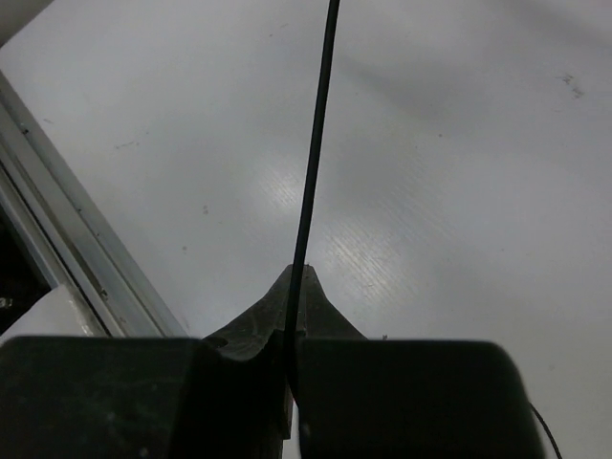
Q: Which one is less deep in the scene, pixel [288, 69] or pixel [536, 207]?
A: pixel [536, 207]
Q: does pixel [222, 171] sit closer to the lens than the white table @ [460, 172] does
(yes/no)
A: No
Q: What depth does the camera see pixel [594, 53] at? [mm] Leave out the unit.
A: 316
Q: Which one is closer to the lens, pixel [96, 164] or pixel [555, 83], in this image?
A: pixel [555, 83]
Q: Depth estimate for pixel [490, 438], please. [mm] Leave out the unit.
A: 29
Q: So how far is the white table @ [460, 172] from pixel [490, 438]? [mm] Leave out the unit.
A: 310
